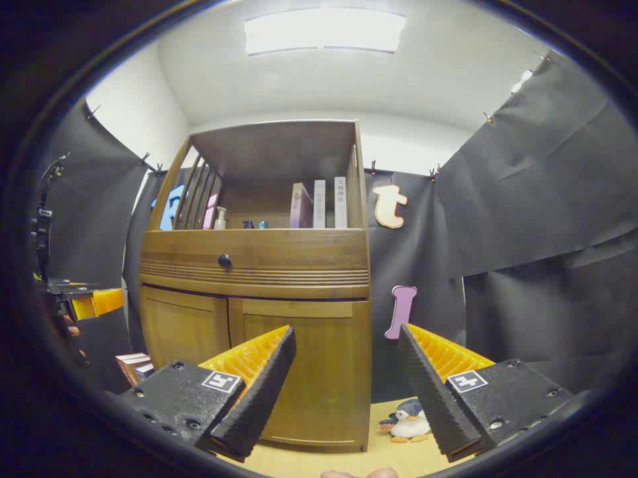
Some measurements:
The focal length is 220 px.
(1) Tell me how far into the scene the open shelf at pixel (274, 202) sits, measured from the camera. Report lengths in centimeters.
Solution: The open shelf at pixel (274, 202) sits about 90 centimeters away.
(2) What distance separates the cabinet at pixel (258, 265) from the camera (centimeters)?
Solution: The depth is 40 centimeters.
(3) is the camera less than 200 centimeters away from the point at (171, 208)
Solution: Yes.
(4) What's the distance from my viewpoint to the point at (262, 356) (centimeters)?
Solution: 10 centimeters, roughly.
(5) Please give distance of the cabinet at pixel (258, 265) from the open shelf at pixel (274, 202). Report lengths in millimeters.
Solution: About 560 millimeters.
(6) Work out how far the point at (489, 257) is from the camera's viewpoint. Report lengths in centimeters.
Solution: Its depth is about 64 centimeters.
